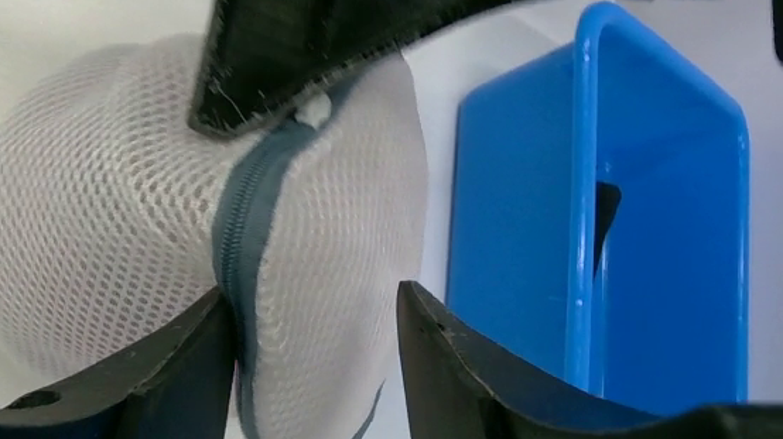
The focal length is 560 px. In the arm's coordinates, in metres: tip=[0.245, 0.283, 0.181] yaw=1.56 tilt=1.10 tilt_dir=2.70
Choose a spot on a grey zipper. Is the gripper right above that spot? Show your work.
Grey zipper: pixel (249, 205)
Going straight down, the gripper lands at: (316, 298)
Offset right in the picture ≈ -0.024 m
Offset up in the picture ≈ 0.024 m
Picture right, in the arm's axes = (cos(yaw), sin(yaw)) = (cos(1.56), sin(1.56)) = (0.011, 1.000)
Picture up, in the arm's axes = (-sin(yaw), cos(yaw)) = (-1.000, 0.011)
Move = offset right × picture right + offset up × picture up = -0.024 × (0.011, 1.000) + 0.024 × (-1.000, 0.011) = (-0.024, -0.024) m
New position = tip + move = (0.245, 0.283) + (-0.024, -0.024) = (0.221, 0.259) m
Length of the move = √((-0.024)² + (-0.024)²) = 0.034 m
Lined up (within 0.02 m)? 0.034 ≥ 0.02, so no
